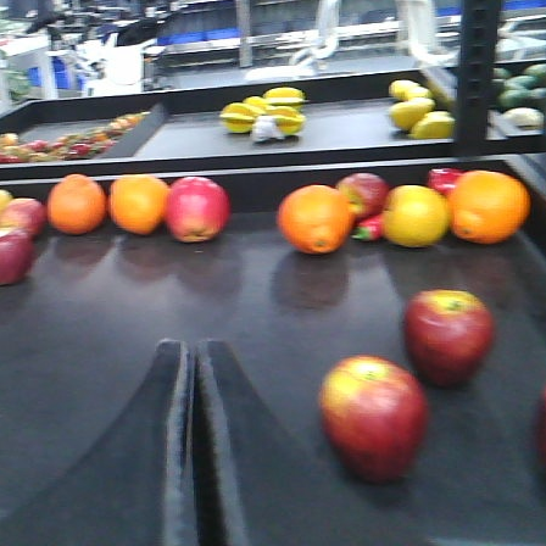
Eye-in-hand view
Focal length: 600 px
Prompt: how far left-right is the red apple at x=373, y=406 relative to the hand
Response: Right by 12.8 centimeters.

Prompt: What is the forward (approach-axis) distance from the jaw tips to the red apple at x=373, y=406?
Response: About 24.3 centimeters.

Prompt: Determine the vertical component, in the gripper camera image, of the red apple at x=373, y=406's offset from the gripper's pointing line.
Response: Down by 18.8 centimeters.

